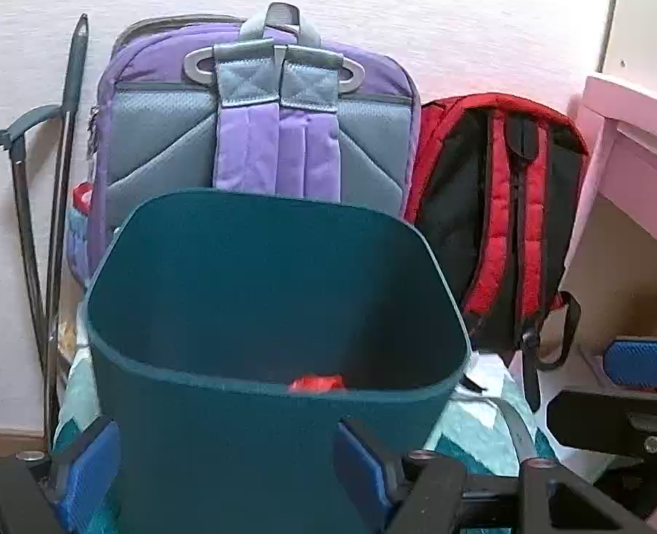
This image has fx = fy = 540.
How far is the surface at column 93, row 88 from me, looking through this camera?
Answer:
58.7 cm
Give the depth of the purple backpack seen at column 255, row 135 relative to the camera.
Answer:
44.4 cm
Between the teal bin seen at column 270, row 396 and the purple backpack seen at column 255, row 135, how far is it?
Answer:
26.0 cm
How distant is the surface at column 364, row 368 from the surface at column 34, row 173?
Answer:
46.8 cm
